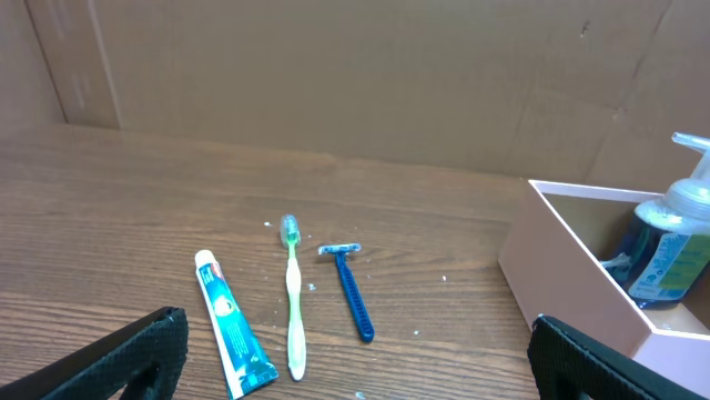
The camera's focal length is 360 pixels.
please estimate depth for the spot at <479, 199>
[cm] 53.4
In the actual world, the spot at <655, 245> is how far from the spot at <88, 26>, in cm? 77.7
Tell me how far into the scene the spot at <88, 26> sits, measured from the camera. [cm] 54.3
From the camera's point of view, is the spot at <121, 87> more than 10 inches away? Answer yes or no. yes
